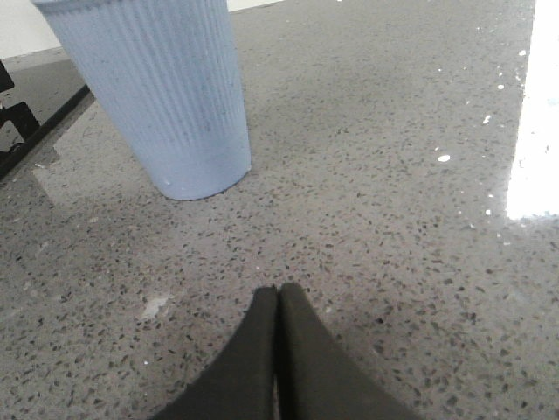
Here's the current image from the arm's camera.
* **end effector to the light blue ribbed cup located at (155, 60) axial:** 3.4 in
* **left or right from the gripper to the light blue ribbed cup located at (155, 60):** Left
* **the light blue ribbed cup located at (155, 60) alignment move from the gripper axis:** Left: 2.0 in / up: 2.5 in
